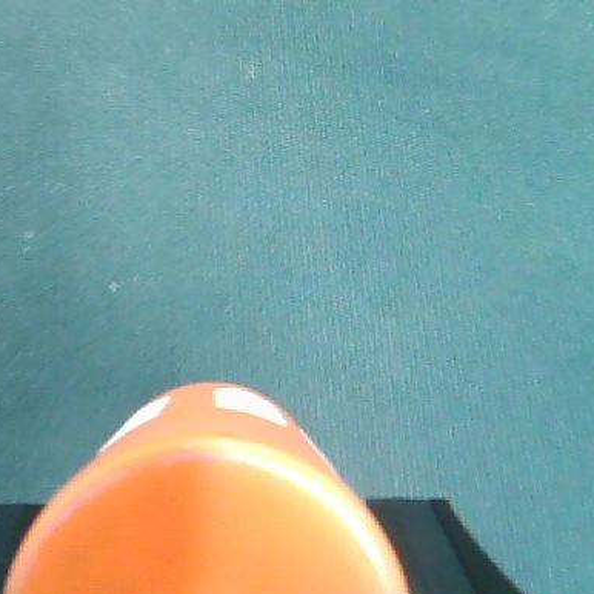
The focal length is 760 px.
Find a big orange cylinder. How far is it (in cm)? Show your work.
Pixel: (203, 588)
Endpoints: (14, 560), (397, 560)
Size in pixels = 397 - 14 = 383 px
True size: about 4.1 cm
Distance from the camera = focal length * true size / size in pixels = 760 * 4.1 / 383 = 8.1 cm
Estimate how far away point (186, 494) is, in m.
0.083
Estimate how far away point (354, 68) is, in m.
0.310
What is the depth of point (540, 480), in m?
0.263
